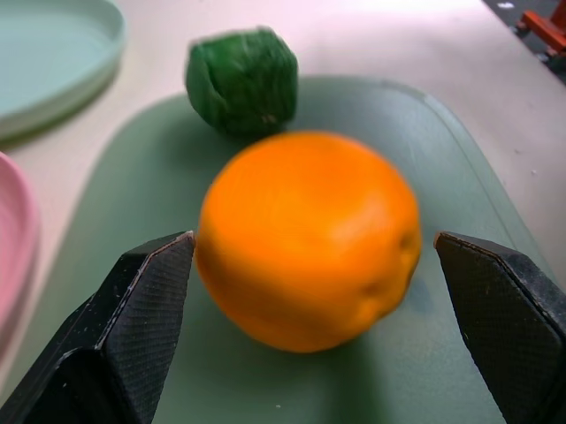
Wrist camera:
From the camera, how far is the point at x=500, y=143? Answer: roughly 19.0 centimeters
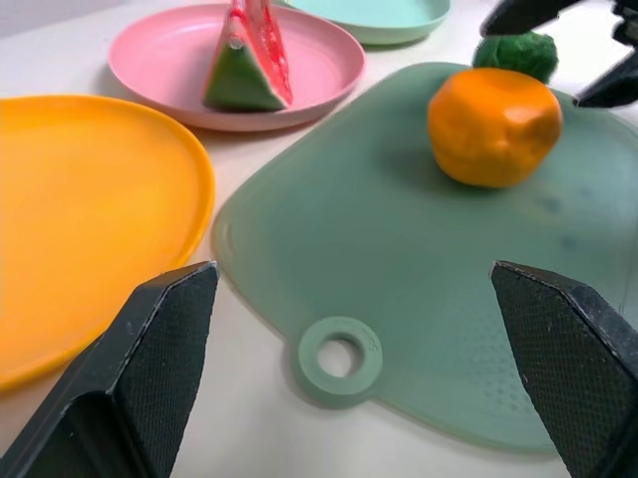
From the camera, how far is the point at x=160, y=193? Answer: roughly 22.5 centimeters
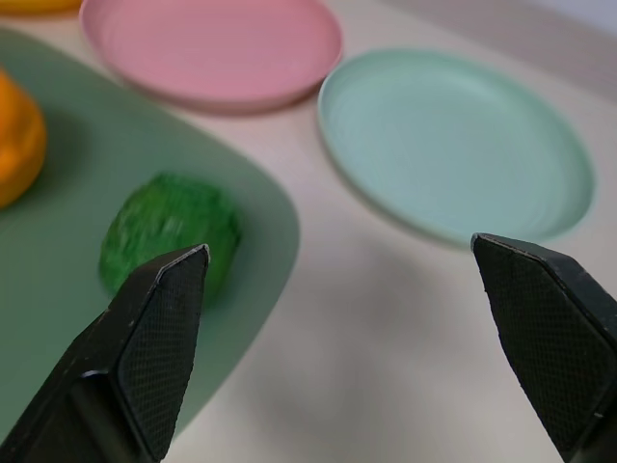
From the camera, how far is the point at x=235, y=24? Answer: roughly 33.1 centimeters
